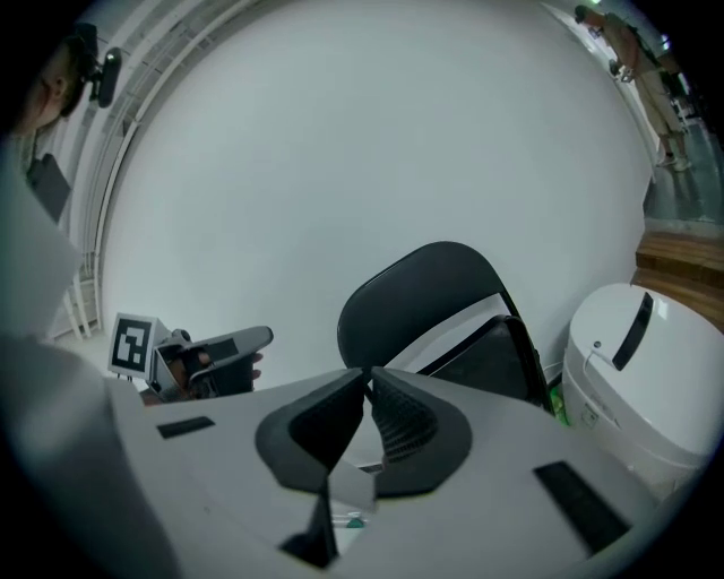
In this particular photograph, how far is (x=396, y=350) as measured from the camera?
41.7cm

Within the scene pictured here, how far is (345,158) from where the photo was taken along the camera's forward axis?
15.38 inches

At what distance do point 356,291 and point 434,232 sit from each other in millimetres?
252

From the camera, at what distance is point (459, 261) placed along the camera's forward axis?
0.385m

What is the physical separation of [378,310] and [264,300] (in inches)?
13.53

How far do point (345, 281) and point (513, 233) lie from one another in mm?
506

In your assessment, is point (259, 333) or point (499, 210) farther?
point (499, 210)

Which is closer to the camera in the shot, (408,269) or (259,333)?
(259,333)

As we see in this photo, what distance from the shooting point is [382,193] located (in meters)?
0.404

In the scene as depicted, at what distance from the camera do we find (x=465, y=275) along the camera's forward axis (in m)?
0.386

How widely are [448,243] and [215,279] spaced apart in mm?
721

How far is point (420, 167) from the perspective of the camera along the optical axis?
0.383 metres

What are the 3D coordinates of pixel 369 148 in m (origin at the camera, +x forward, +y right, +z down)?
(0.381, 0.018, -0.362)

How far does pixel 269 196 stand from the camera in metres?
0.418

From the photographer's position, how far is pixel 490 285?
38.4 centimetres

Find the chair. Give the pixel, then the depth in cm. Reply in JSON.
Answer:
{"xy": [436, 300], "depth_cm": 39.7}

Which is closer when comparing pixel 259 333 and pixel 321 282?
pixel 259 333

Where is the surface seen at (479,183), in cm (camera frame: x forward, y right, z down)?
(37.5, 32.0, -28.0)
